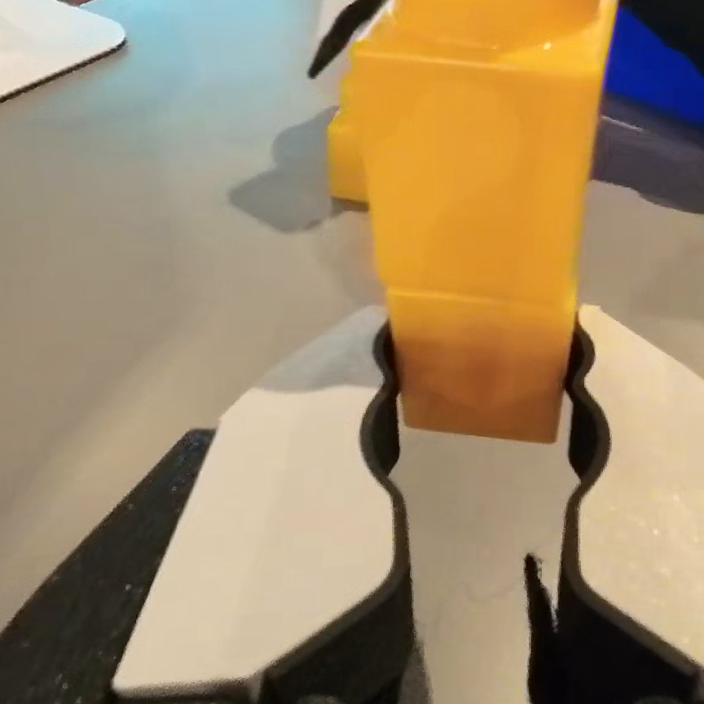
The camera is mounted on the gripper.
Depth estimate for the surface at (429, 289), please. -> 4.0 in.
What's the front-to-back distance from the surface at (268, 417) to the surface at (300, 37), relative to the camera? -> 14.6 in.
How far off is the surface at (55, 586) from whoever took this picture? -> 3.1 in.
Measure how far the surface at (180, 143) and the surface at (443, 675) are from each other. -> 11.8 in.
